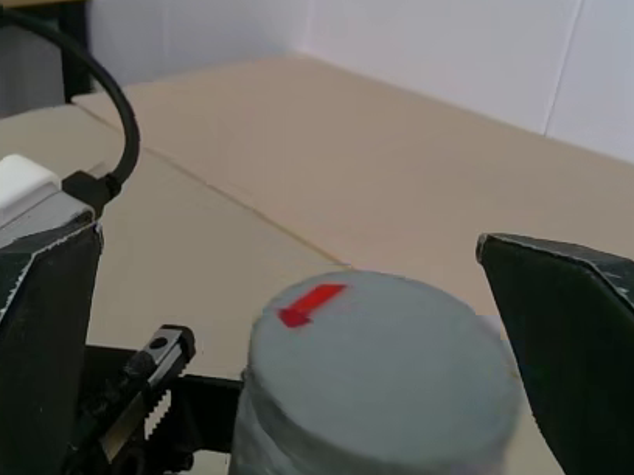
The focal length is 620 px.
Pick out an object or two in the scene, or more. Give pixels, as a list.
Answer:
- lid [384, 362]

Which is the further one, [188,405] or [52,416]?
[188,405]

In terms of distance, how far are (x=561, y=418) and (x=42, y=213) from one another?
117mm

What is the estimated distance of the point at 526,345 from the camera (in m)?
0.10

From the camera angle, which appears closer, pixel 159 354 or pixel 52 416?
pixel 52 416

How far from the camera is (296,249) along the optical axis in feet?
1.56

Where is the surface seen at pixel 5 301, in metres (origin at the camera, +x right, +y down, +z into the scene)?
(-0.034, 0.007, 0.065)

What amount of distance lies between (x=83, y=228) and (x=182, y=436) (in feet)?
0.36

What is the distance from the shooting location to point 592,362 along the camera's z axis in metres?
0.08

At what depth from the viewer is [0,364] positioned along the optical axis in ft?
0.20

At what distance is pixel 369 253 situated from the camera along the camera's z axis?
0.48 metres

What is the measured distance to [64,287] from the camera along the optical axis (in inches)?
3.17

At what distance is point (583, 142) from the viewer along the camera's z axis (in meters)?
0.74

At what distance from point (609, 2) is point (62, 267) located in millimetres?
736

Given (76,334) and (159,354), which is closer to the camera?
(76,334)

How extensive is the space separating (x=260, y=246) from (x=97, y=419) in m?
0.33

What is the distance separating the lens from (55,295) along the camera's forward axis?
7.7cm

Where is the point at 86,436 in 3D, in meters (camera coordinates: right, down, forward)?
(-0.055, 0.048, 0.145)
